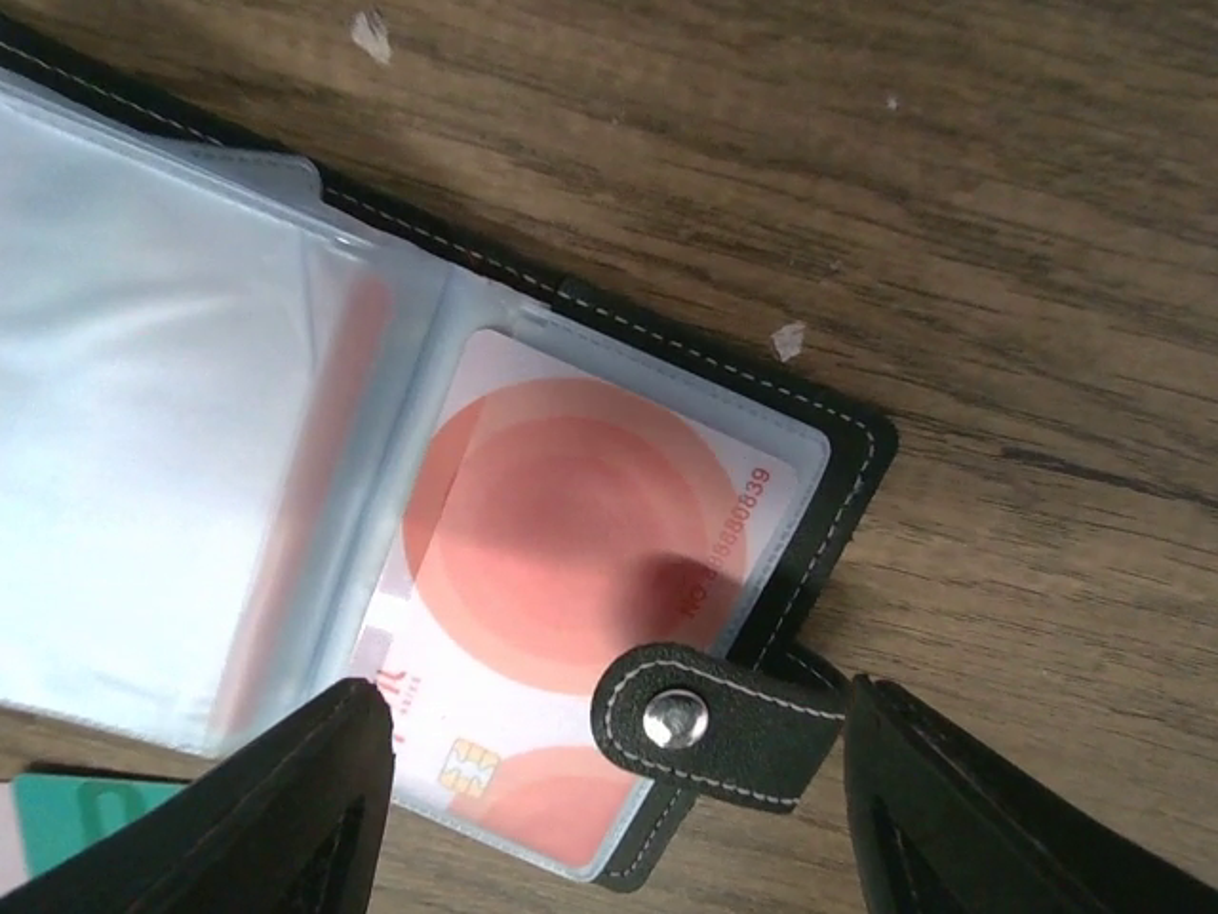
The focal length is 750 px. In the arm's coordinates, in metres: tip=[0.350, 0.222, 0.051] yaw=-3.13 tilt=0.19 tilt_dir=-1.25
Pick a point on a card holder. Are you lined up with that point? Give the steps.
Card holder: at (737, 419)
Spot straight below the gripper: (622, 674)
Error right in the image ~ 0.016 m
Error up in the image ~ 0.035 m
Image right, in the arm's axes = (cos(yaw), sin(yaw)) = (cos(-3.13), sin(-3.13)) = (-1.000, -0.012)
Image up, in the arm's axes = (-sin(yaw), cos(yaw)) = (0.012, -1.000)
Move = error right * image right + error up * image up = 0.016 * (-1.000, -0.012) + 0.035 * (0.012, -1.000) = (-0.016, -0.035) m
New position = tip + move = (0.350, 0.222) + (-0.016, -0.035) = (0.334, 0.187) m
Distance to move = sqrt((-0.016)**2 + (-0.035)**2) = 0.038 m
Lined up (within 0.02 m)? 0.038 >= 0.02, so no
